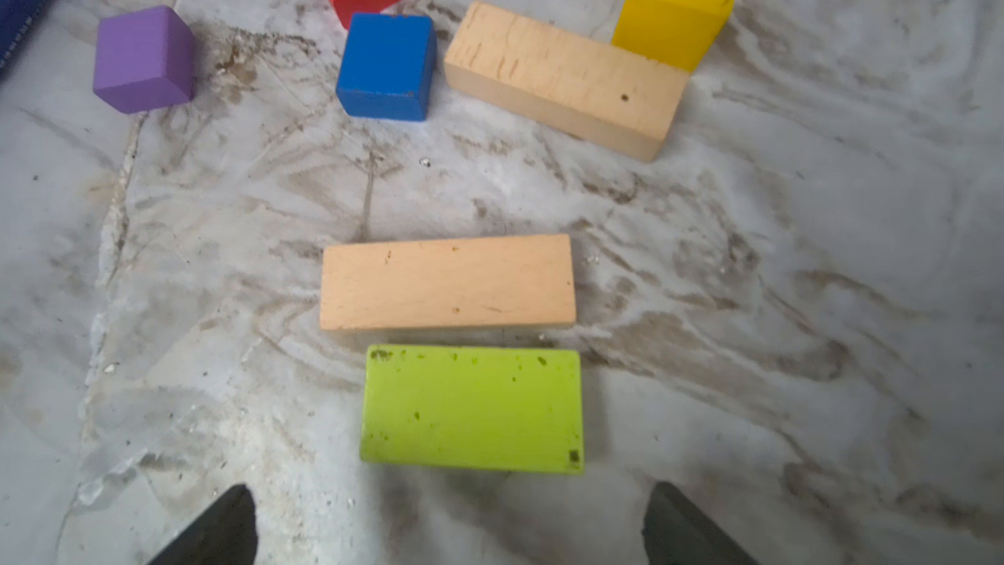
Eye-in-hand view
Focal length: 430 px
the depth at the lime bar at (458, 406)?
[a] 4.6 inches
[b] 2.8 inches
a
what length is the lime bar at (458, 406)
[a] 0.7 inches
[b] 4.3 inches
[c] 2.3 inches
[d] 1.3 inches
c
